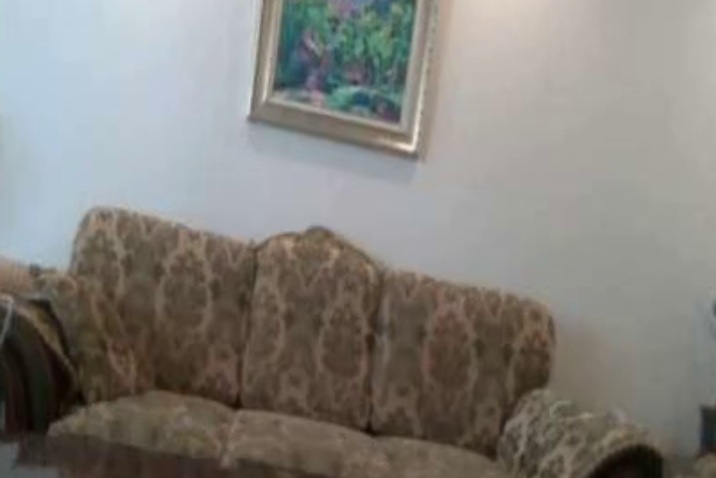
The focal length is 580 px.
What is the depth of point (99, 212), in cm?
240.6
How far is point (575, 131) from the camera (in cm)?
274.2
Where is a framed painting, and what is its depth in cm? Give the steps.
Position in the image: (349, 18)
Endpoints: (259, 32), (432, 52)
Apparent span = sqrt((432 - 259)**2 + (52 - 32)**2) = 174 px
Physical span ~ 79.5 cm
Distance from the camera = focal length * physical span / apparent span = 580 * 79.5 / 174 = 265.0 cm
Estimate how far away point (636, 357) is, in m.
2.790
